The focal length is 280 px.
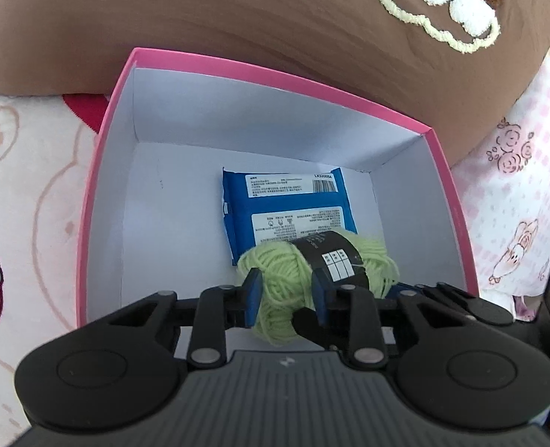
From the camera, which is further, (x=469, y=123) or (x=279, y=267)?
(x=469, y=123)

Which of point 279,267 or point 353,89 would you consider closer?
point 279,267

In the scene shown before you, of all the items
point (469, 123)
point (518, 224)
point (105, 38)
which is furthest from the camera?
point (518, 224)

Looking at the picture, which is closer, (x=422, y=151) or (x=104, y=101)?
(x=104, y=101)

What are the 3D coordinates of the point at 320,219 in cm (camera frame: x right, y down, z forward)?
(4.0, -0.3, 24.9)

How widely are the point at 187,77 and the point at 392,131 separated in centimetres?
18.9

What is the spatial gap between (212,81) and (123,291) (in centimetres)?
16.4

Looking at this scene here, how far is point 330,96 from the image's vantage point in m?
0.196

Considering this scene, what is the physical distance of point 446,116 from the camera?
236 mm

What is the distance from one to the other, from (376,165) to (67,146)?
327 millimetres

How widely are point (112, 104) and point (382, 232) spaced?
294mm

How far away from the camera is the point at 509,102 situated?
222mm

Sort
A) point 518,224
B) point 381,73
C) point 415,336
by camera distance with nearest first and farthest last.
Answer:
point 415,336 < point 381,73 < point 518,224

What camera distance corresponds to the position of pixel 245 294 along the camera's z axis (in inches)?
4.26

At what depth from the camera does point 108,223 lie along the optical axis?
5.66 inches

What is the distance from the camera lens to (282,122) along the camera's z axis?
0.221 meters

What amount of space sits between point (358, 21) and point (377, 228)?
0.727 ft

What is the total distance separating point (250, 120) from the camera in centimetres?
21.4

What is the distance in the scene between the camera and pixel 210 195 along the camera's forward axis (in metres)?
0.236

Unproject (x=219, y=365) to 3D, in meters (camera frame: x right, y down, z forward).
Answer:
(-0.014, 0.035, 0.061)

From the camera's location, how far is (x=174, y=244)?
212 mm

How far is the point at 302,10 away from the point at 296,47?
0.101 ft

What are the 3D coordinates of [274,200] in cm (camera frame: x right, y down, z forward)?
(0.0, -1.9, 23.8)
